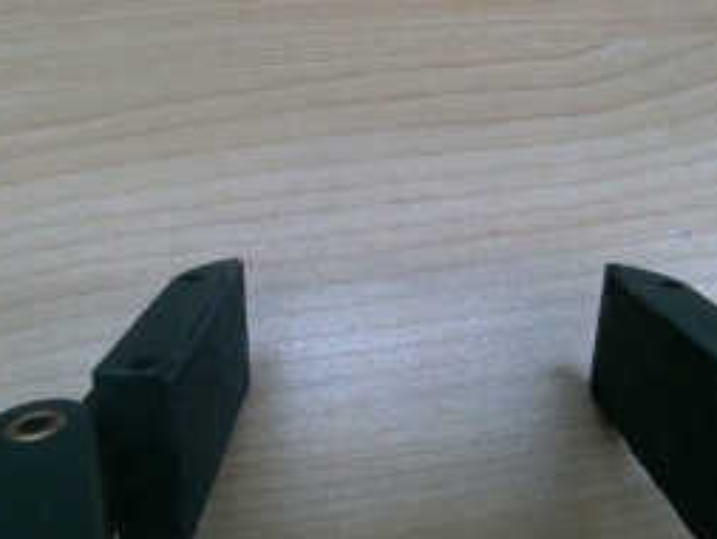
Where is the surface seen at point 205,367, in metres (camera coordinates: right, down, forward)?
(-0.018, 0.012, 0.074)

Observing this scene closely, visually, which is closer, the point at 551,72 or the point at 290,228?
the point at 290,228

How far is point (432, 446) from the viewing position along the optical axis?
101mm

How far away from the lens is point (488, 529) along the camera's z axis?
0.095 metres

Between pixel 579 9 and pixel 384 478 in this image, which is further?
pixel 579 9

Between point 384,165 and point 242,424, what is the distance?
0.200ft

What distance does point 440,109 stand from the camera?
0.140 metres

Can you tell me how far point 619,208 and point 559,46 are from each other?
4.9 cm

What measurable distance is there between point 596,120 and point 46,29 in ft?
0.443

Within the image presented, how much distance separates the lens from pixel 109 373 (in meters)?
0.063

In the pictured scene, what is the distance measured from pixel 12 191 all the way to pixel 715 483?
0.133 m

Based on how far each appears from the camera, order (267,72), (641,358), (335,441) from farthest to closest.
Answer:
1. (267,72)
2. (335,441)
3. (641,358)

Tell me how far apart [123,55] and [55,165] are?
0.036m

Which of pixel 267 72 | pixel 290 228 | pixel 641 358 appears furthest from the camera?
pixel 267 72

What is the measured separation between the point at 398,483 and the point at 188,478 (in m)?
0.041

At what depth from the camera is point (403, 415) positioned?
0.341 ft

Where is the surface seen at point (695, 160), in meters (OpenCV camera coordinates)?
(0.073, -0.024, 0.132)

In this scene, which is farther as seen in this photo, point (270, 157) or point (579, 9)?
point (579, 9)

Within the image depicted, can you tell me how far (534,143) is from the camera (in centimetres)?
13.5

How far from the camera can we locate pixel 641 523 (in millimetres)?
95

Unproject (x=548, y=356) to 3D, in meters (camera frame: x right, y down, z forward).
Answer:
(0.034, 0.015, 0.109)

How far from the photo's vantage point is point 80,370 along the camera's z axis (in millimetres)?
107

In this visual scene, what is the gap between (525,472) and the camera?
0.325ft
